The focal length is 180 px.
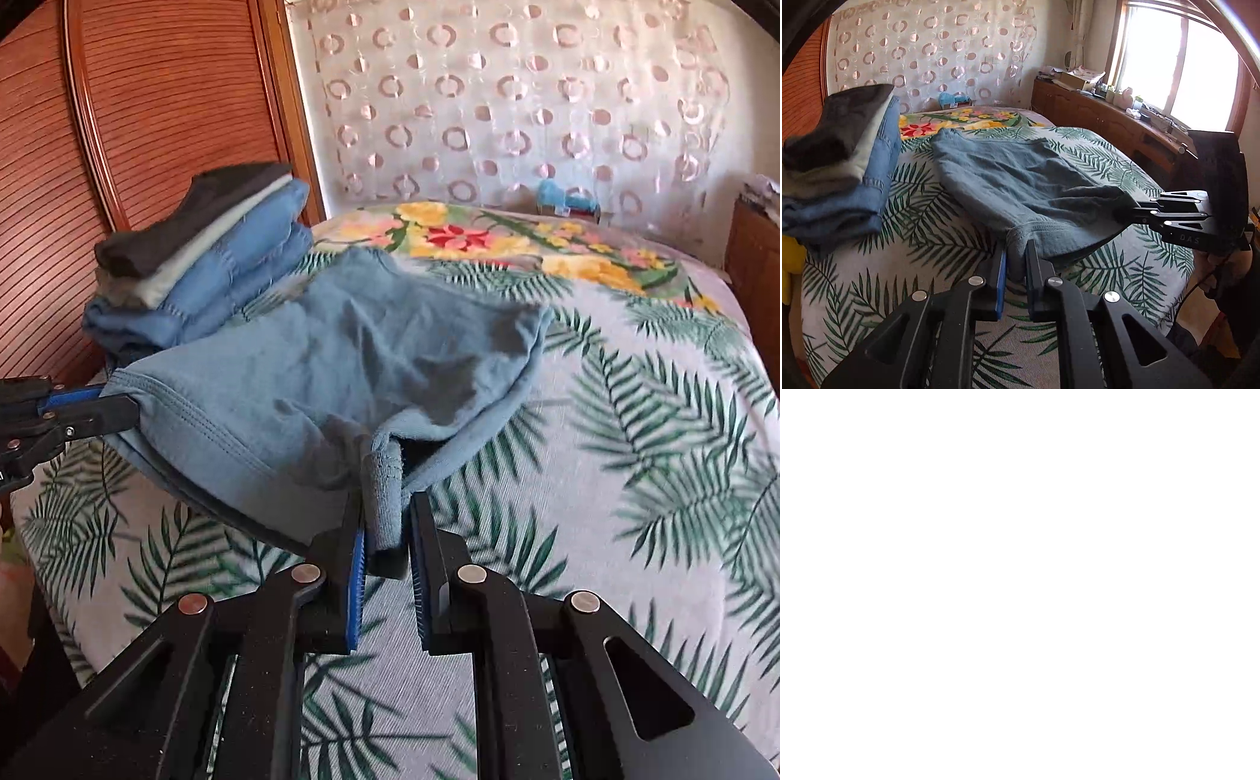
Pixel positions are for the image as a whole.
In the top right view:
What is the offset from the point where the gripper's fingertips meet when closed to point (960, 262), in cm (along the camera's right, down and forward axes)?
(-5.4, 2.5, 3.8)

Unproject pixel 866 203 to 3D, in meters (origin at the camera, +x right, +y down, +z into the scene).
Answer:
(-0.148, 0.003, 0.139)

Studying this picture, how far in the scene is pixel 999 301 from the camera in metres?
0.070

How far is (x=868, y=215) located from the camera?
0.497 ft

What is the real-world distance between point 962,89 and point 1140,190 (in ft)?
6.514

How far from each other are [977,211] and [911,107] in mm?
1970

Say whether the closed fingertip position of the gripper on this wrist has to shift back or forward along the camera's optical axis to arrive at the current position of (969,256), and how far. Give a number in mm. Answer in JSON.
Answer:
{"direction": "forward", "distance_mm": 44}

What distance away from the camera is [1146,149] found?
1.058 m

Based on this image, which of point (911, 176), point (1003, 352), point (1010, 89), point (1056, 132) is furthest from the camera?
point (1010, 89)

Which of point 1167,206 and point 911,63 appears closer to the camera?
point 1167,206

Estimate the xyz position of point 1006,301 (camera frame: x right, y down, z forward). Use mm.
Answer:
(-8, 89, 147)

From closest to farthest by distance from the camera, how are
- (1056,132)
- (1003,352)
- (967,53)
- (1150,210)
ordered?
1. (1003,352)
2. (1150,210)
3. (1056,132)
4. (967,53)

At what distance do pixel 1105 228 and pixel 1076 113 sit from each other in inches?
67.91

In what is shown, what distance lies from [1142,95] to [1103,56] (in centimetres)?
61.1

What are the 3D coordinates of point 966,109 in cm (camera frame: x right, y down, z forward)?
(-38.5, -70.0, 126.4)

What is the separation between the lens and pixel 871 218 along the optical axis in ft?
0.510

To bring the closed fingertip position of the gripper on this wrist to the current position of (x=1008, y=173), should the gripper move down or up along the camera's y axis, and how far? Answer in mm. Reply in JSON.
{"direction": "up", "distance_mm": 75}

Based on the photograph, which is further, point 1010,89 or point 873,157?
point 1010,89

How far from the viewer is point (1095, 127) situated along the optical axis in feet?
4.712

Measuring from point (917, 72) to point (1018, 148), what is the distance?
71.81 inches

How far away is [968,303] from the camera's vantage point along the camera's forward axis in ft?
0.207

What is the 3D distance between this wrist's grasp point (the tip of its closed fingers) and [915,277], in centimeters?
10.4

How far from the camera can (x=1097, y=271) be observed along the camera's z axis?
179mm

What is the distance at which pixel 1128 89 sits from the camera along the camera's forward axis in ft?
4.009

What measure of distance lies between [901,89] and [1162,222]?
6.883 ft

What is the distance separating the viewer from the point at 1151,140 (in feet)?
3.288

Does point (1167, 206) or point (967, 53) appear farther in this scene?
point (967, 53)
